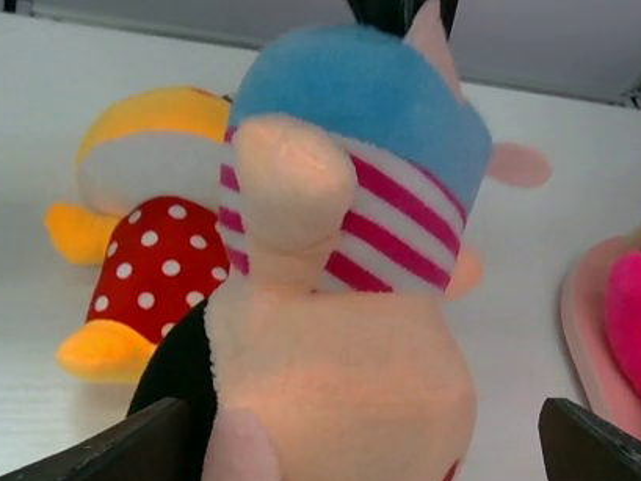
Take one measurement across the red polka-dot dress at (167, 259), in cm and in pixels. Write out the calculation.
Actual size ≈ 7.4 cm
Endpoints: (142, 336), (187, 201)
Apparent size = √((187 − 142)² + (336 − 201)²) = 142 px
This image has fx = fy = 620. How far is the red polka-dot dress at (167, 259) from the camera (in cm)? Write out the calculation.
Distance = focal length × actual size ÷ apparent size = 620 × 7.4 ÷ 142 = 32.3 cm
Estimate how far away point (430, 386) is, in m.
0.161
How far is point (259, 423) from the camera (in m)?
0.140
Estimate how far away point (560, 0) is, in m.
0.591
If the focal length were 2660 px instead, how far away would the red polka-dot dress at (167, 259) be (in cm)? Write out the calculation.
Distance = focal length × actual size ÷ apparent size = 2660 × 7.4 ÷ 142 = 138.6 cm
